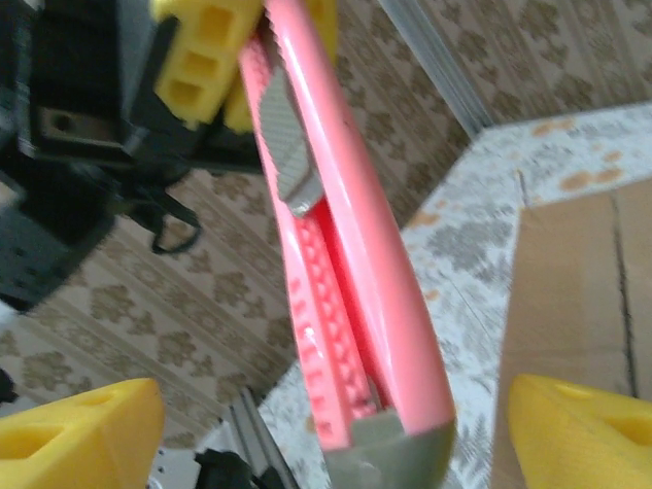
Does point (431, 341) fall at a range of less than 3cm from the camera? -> No
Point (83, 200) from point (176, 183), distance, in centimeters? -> 7.2cm
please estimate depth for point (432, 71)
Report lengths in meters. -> 0.819m
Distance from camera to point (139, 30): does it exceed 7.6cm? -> Yes
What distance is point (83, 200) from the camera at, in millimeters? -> 224mm
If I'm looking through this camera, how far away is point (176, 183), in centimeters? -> 19.1cm
